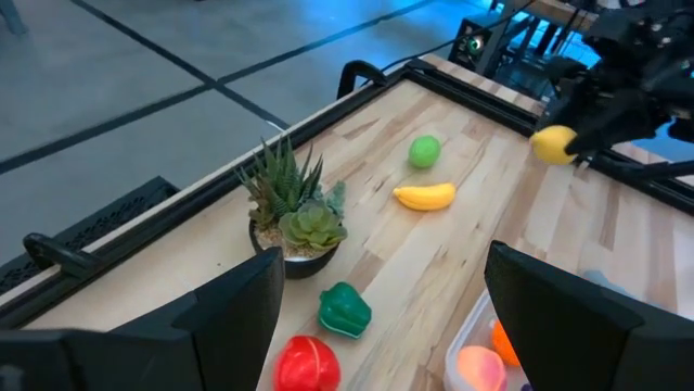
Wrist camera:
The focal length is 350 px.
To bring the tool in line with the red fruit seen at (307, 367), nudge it left.
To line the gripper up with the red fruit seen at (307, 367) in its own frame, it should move 47 mm to the left and 179 mm down.
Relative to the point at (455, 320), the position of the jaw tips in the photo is higher.
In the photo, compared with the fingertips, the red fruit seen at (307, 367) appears lower.
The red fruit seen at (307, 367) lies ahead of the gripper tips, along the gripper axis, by 133 mm.
